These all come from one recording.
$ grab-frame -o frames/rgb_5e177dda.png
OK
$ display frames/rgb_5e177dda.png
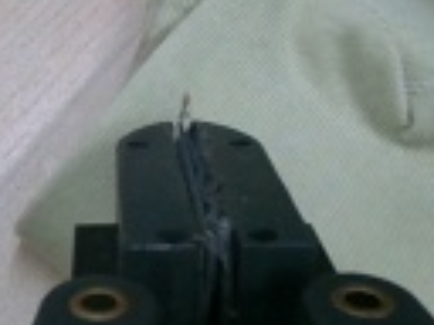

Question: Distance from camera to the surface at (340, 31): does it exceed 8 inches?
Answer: No

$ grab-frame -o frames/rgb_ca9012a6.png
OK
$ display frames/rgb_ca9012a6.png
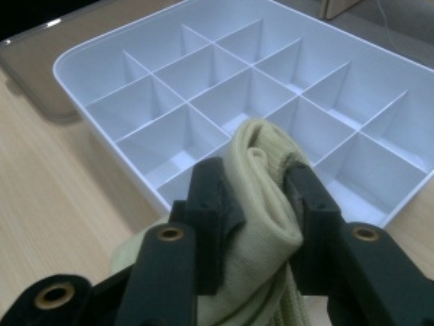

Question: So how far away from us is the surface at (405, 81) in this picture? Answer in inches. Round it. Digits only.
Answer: 11

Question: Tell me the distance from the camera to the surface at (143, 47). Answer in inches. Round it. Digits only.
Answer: 14

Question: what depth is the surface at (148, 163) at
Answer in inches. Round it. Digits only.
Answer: 12

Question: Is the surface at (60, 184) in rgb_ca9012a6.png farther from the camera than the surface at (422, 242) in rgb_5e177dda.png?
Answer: Yes

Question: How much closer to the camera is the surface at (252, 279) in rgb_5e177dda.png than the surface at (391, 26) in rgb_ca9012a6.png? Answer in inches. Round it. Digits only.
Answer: 53

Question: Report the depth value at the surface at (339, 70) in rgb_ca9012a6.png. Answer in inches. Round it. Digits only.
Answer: 12

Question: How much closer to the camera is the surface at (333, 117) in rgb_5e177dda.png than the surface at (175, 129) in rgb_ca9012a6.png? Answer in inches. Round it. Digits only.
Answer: 7

